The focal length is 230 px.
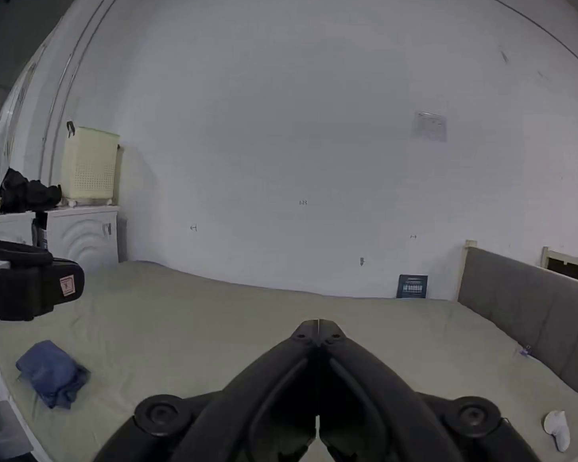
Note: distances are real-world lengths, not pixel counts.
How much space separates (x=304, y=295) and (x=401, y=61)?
1463 mm

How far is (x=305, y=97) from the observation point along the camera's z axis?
1096 mm

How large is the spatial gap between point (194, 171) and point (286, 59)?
0.852m

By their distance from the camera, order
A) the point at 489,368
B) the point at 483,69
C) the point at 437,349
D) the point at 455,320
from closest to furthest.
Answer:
the point at 489,368 < the point at 437,349 < the point at 455,320 < the point at 483,69

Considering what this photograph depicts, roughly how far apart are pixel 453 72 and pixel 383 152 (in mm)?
797

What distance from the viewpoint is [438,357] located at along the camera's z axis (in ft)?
1.756

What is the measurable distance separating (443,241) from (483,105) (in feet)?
3.133

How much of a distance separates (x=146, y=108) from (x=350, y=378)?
6.035 feet

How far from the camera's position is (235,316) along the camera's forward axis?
837 mm

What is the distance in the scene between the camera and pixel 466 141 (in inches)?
38.11

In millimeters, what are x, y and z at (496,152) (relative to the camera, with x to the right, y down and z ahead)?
(1269, -491, 931)

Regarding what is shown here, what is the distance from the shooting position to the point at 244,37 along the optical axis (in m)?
1.096

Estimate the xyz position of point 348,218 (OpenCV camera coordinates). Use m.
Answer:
(0.307, -0.066, 1.132)

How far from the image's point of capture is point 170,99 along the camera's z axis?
1.227 meters

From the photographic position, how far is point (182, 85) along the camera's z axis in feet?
3.944

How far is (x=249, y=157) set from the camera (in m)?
1.182

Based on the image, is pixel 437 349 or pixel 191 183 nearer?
pixel 437 349

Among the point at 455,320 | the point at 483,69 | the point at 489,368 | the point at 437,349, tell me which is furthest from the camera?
the point at 483,69

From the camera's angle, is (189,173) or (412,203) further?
(189,173)

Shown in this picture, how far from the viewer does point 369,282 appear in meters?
1.146

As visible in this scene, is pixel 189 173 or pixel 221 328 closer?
pixel 221 328

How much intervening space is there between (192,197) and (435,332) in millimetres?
1392

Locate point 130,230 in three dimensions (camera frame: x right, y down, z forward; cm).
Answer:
(-113.7, 0.7, 138.4)
